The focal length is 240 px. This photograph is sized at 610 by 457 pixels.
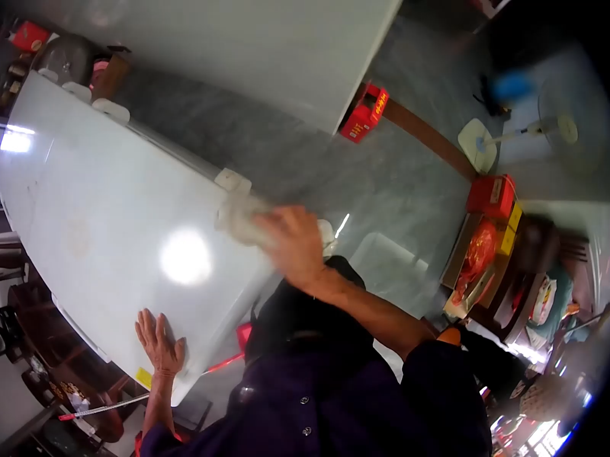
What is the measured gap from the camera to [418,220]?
1.38m

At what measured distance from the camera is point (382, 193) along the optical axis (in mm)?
1321

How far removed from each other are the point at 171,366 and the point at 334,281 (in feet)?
1.36

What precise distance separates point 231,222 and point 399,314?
1.059 ft

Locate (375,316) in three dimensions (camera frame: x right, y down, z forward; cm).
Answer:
(11.8, 14.1, 35.1)

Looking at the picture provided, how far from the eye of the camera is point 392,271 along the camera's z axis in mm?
1461

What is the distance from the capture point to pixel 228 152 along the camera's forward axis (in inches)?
46.51

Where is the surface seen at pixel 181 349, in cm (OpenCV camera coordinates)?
(-27.1, 28.0, 42.7)

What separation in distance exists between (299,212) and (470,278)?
1324mm

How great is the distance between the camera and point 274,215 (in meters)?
0.37

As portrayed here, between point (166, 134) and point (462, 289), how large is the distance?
6.686 ft

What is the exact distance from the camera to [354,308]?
0.35 metres

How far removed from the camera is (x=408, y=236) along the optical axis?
143.0 centimetres

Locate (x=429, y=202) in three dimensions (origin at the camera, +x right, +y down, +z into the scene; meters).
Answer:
(0.794, -0.160, 1.338)

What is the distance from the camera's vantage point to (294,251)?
35.2 cm

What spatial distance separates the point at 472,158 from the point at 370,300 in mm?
1501

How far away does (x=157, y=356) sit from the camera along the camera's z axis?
0.40 meters
